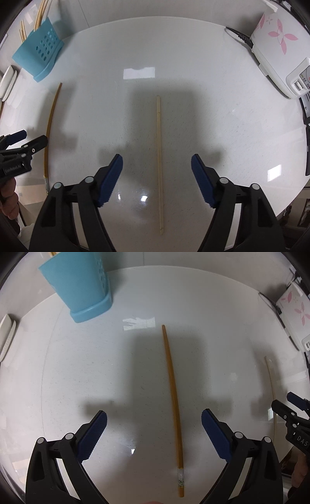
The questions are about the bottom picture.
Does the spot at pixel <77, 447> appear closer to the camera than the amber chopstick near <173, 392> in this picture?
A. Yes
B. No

A.

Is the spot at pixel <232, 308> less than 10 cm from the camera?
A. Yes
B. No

B.

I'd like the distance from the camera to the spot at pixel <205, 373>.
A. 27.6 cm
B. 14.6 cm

B.

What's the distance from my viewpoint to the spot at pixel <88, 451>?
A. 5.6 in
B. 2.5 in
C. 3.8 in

B.

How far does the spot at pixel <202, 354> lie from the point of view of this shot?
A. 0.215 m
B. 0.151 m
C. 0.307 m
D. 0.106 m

B.

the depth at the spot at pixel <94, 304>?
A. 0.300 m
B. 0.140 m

B.

